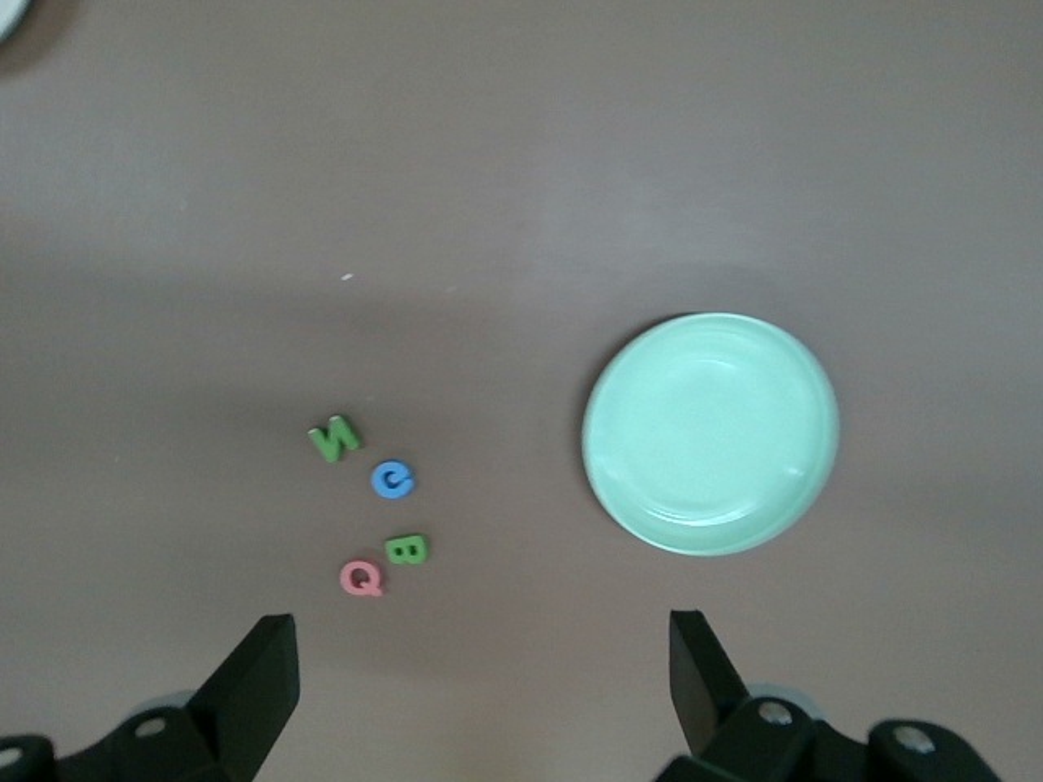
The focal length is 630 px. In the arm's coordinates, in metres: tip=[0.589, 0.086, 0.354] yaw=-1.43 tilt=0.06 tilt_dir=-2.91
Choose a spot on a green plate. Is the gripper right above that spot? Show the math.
Green plate: at (709, 434)
Spot straight below the gripper: (505, 390)
Error right in the image ≈ 0.168 m
Error up in the image ≈ -0.039 m
Image right, in the arm's axes = (cos(yaw), sin(yaw)) = (cos(-1.43), sin(-1.43)) = (0.140, -0.990)
Image up, in the arm's axes = (-sin(yaw), cos(yaw)) = (0.990, 0.140)
Move = error right * image right + error up * image up = 0.168 * (0.140, -0.990) + (-0.039) * (0.990, 0.140) = (-0.015, -0.172) m
Target = tip + move = (0.589, 0.086) + (-0.015, -0.172) = (0.574, -0.086) m
Length of the move = sqrt((-0.015)^2 + (-0.172)^2) = 0.173 m
Lined up (within 0.02 m)? 0.173 >= 0.02, so no
